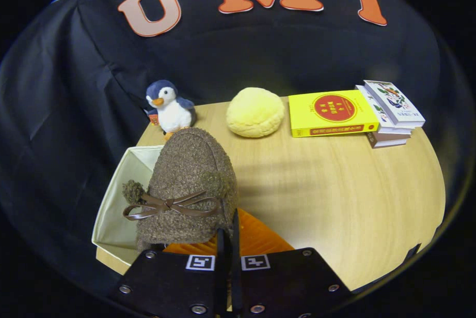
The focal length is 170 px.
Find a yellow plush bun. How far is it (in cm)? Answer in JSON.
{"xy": [255, 109], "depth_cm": 43.3}
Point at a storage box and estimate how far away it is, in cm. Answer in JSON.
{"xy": [115, 229], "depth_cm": 25.1}
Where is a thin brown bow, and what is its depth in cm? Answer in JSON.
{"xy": [179, 202], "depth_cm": 11.6}
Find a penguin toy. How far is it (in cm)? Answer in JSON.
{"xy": [177, 116], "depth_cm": 53.7}
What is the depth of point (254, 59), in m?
0.562
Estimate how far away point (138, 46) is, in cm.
58.7
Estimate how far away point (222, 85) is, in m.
0.697
